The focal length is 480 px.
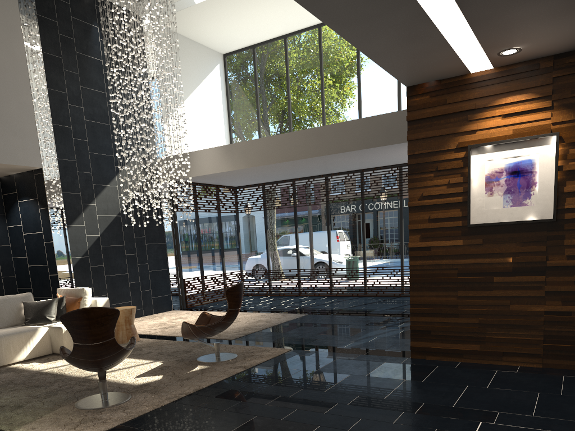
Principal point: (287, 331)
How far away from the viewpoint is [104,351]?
4.14m

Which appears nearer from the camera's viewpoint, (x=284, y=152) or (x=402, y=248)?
(x=284, y=152)

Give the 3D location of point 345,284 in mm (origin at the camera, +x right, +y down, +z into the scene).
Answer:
(1338, -1092, 11259)

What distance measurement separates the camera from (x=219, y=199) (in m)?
11.8

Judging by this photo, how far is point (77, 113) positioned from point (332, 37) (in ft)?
18.4

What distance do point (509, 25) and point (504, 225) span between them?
1712 millimetres

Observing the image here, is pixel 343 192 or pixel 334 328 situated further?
pixel 343 192

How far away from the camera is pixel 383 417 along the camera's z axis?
3663 millimetres

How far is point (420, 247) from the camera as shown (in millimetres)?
5084

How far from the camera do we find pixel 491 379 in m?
4.44

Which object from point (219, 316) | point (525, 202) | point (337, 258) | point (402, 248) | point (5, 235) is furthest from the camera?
point (337, 258)

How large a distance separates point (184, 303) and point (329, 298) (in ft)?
10.9

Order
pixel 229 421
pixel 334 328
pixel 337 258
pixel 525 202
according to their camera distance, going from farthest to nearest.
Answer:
pixel 337 258 > pixel 334 328 > pixel 525 202 > pixel 229 421

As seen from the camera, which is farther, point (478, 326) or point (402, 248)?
point (402, 248)

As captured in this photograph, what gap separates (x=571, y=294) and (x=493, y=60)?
221 centimetres

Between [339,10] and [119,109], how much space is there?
6.30 metres

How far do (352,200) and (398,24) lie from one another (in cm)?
746

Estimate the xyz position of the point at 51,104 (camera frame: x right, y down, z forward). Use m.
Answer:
(-3.95, -3.82, 8.11)

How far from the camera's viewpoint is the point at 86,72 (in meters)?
8.64

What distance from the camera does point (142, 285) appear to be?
9.96 metres

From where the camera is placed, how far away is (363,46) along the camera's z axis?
374cm

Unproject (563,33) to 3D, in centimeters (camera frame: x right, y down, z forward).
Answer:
(214, -231, 375)

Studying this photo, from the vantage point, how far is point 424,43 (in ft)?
12.3
